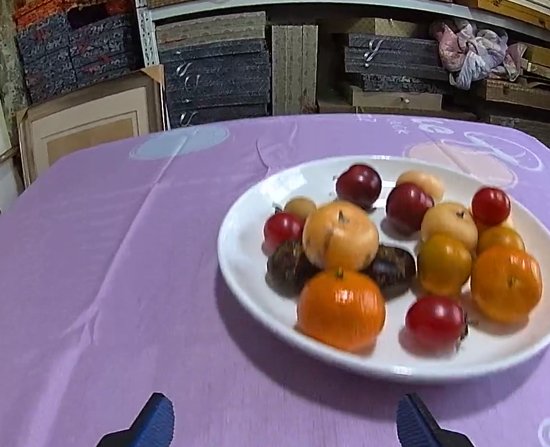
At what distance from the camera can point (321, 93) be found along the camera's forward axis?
1389mm

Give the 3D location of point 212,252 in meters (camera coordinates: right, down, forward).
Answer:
(-0.051, 0.023, 0.296)

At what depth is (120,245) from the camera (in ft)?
1.057

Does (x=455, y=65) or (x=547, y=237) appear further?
(x=455, y=65)

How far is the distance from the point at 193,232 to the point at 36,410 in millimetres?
202

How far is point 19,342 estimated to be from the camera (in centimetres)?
22.3

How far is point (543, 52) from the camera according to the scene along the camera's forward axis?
3.374 ft

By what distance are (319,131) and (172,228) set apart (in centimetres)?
31.6

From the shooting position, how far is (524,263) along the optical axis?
7.10 inches

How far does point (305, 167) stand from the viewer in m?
0.340

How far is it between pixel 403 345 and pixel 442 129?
0.516m

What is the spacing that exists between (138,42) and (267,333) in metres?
1.370

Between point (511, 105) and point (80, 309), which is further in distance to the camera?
point (511, 105)

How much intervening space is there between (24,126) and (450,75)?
163.2 cm

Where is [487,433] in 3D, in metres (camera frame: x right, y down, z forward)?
(0.113, 0.104, 0.143)

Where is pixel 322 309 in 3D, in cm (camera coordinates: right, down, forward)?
(2.3, 4.1, 17.1)

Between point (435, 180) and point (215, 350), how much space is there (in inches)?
9.00

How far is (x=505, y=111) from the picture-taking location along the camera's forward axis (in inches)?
46.42

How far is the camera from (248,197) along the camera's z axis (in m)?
0.297

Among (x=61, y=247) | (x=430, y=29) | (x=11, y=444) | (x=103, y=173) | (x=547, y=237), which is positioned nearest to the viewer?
(x=11, y=444)

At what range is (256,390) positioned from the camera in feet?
0.600

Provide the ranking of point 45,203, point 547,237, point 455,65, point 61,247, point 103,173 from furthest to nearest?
point 455,65 → point 103,173 → point 45,203 → point 61,247 → point 547,237

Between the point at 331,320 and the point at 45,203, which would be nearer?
the point at 331,320
